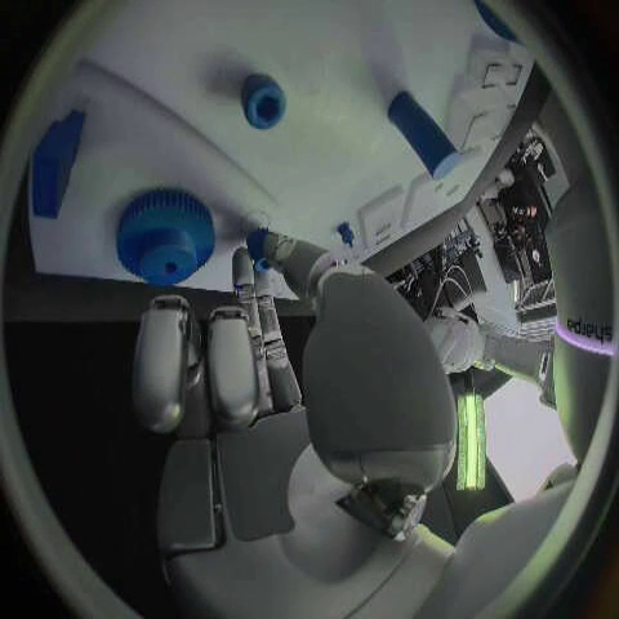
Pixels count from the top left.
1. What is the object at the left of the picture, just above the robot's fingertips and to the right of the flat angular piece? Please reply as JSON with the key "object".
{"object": "blue gear"}
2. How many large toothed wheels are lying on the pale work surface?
There is one large toothed wheel on the surface.
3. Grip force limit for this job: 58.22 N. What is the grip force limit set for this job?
58.22 N
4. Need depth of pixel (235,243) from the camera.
13.4 cm.
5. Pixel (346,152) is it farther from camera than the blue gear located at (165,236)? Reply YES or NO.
YES.
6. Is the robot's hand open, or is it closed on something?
The thumb and a finger are pinched together around a small blue part, while the other fingers are extended.
